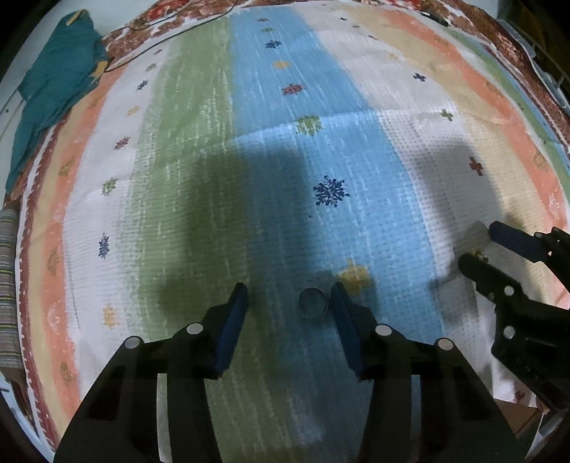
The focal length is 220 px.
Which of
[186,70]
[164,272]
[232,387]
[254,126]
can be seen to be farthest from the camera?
[186,70]

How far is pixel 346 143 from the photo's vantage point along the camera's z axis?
0.489 ft

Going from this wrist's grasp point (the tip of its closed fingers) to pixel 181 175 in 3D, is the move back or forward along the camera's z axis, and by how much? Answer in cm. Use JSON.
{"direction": "forward", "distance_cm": 2.2}

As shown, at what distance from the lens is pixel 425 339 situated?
0.362ft

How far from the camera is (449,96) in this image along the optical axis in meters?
0.159

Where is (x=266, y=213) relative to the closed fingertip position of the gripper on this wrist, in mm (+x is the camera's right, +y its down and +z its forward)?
(-14, -49, 10)

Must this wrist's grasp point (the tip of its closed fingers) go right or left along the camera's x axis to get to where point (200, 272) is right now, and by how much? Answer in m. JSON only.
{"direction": "left", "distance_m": 0.056}

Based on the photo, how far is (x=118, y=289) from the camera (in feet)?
0.418

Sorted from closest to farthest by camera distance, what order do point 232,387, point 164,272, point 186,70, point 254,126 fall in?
point 232,387 < point 164,272 < point 254,126 < point 186,70

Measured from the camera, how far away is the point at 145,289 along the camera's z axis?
0.416ft

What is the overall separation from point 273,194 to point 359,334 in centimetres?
10.2

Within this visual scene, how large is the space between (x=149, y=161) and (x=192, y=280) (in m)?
0.117

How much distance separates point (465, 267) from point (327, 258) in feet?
0.322

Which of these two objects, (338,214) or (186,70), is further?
(186,70)

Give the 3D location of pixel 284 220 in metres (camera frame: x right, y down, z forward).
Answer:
(-0.003, -0.009, 0.138)

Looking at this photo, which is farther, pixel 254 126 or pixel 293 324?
pixel 254 126

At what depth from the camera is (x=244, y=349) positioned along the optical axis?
115mm

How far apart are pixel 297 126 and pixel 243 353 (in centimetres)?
16.4

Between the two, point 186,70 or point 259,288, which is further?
point 186,70

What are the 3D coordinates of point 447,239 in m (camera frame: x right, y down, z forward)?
(0.111, 0.003, 0.124)

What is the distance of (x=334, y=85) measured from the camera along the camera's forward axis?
0.168 meters

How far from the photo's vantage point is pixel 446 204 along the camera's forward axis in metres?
0.130

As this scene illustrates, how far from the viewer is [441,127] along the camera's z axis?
0.482 ft

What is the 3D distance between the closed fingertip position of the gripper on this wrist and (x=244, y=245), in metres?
0.039

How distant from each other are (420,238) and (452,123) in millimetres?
134

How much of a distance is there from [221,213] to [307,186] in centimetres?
6.0

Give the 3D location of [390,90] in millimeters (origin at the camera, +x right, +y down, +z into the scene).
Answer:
(99, -141, 162)
